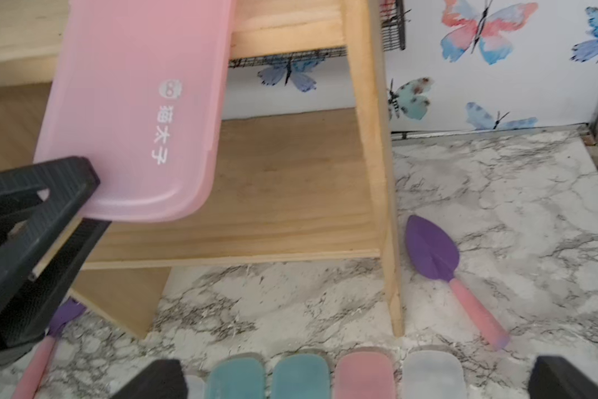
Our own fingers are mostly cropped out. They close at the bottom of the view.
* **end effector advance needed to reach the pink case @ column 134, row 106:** 10 centimetres
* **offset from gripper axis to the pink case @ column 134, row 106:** 10 centimetres left, 4 centimetres up
